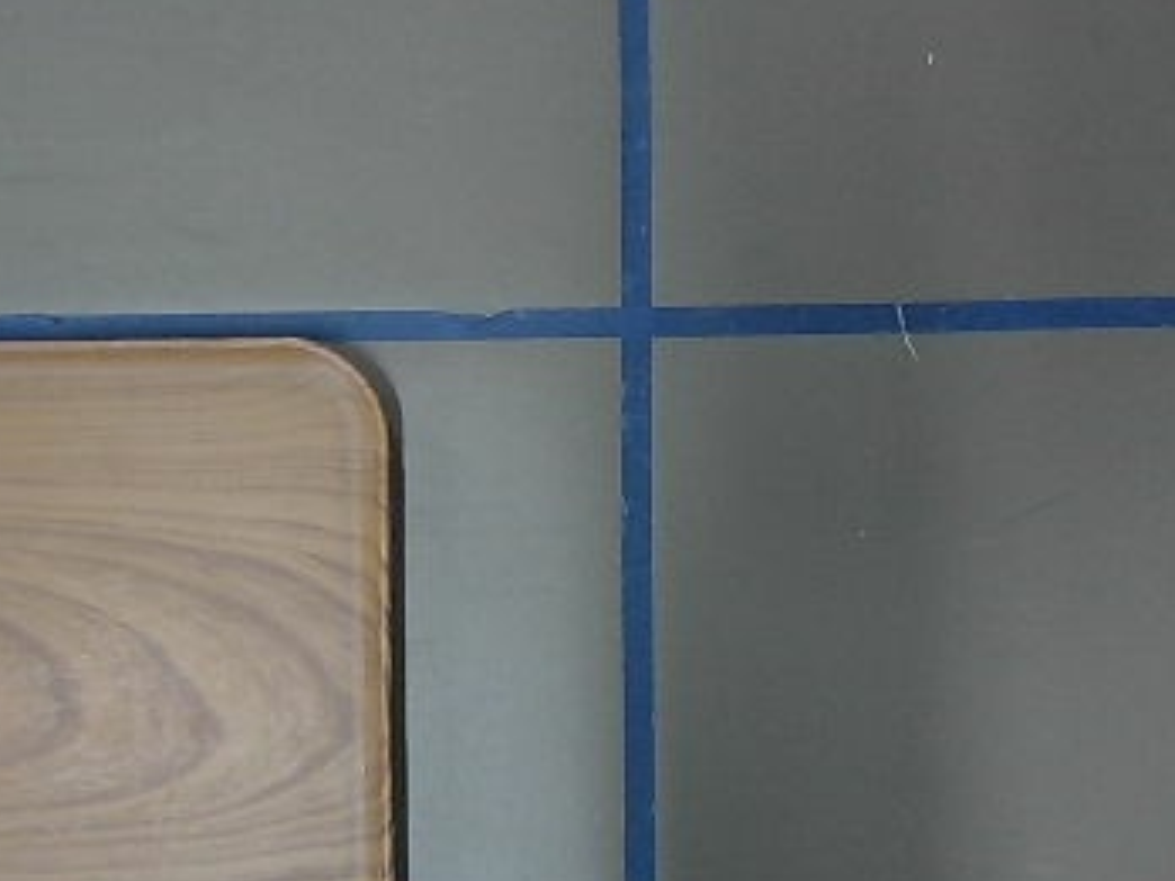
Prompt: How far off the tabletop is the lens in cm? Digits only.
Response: 51.6

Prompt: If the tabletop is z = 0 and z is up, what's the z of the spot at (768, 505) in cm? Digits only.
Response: 0.0

